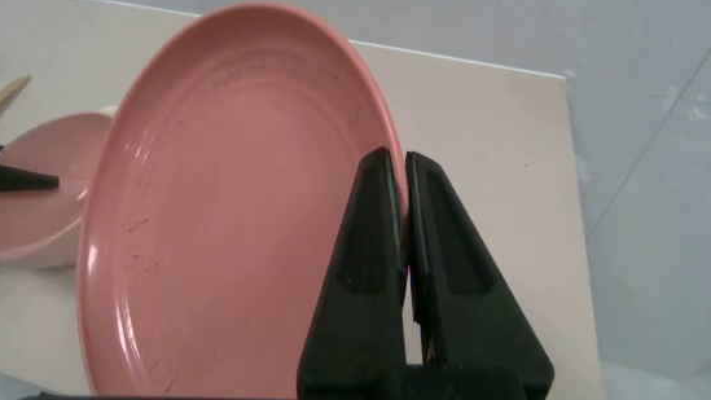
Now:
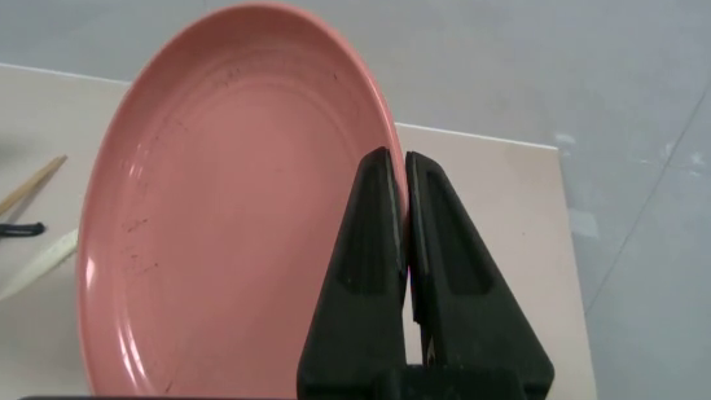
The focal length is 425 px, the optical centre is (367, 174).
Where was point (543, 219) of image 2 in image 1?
[544, 152]
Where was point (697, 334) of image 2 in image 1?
[683, 273]
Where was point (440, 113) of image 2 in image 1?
[441, 36]
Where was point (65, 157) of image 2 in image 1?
[29, 77]
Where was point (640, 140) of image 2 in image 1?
[653, 71]
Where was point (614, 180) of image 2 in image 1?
[620, 115]
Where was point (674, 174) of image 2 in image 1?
[684, 109]
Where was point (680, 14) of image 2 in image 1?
out of view
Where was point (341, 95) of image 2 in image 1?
moved
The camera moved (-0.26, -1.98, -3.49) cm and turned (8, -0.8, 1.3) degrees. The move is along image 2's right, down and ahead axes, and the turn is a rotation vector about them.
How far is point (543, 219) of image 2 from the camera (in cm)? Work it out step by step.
Match in image 1: (544, 152)
Lens distortion: small
Without the rotation = (544, 152) rotated by (-8, 0.8, -1.3) degrees = (551, 207)
Parallax in y = 207 - 219 = -12 px
Pixels from centre = 207 - 174 = 33 px
Depth = (focal length * move down - pixels from centre * move ahead) / parallax = (425 * (-1.98) - 33 * (-3.49)) / (-12) = (-841.5 - (-115.17)) / (-12) = -726.33 / (-12) = 60.5 cm
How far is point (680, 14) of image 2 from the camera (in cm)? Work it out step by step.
Match in image 1: out of view, so can't triangulate
Depth ~ 54.1 cm
